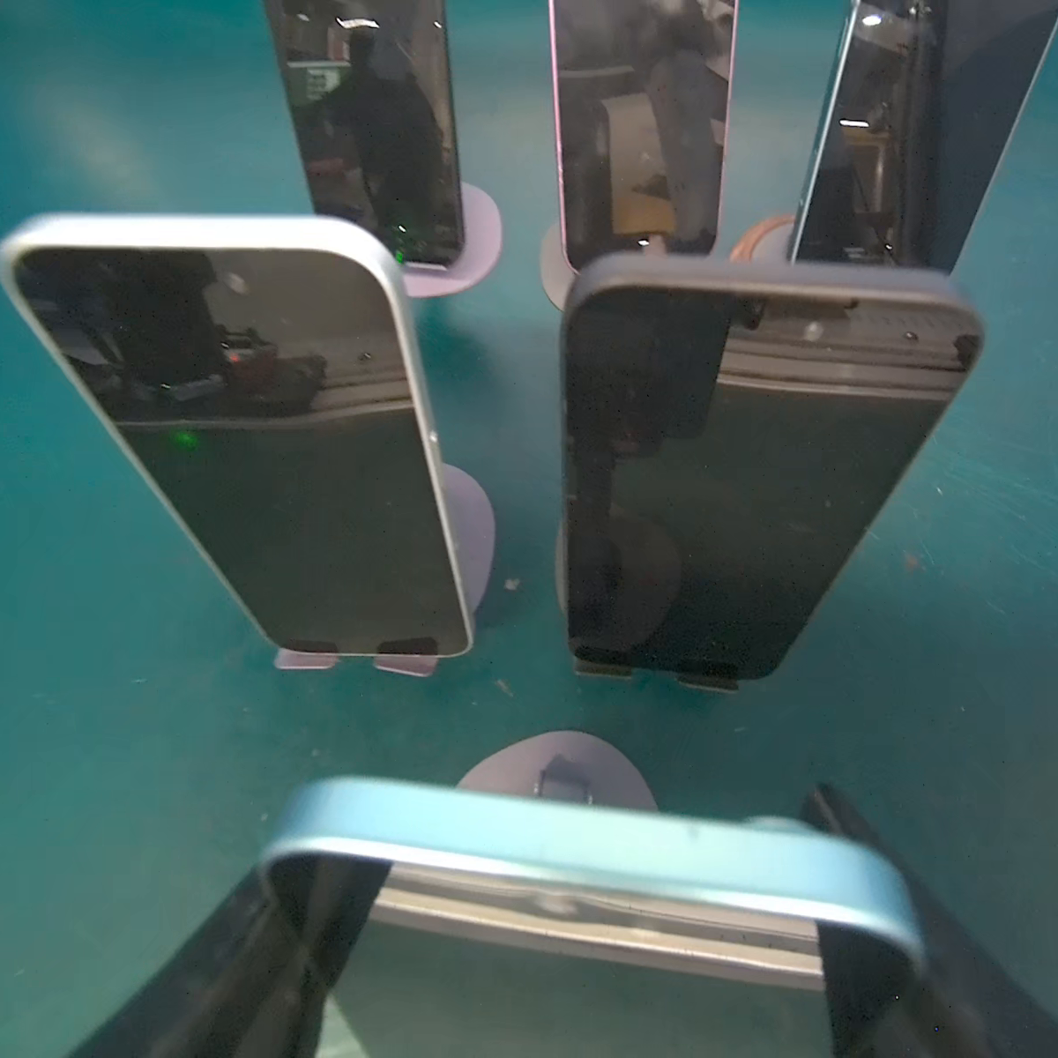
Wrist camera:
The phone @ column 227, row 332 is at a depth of 11.2 cm.
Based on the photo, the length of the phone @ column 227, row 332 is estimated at 13.8 cm.
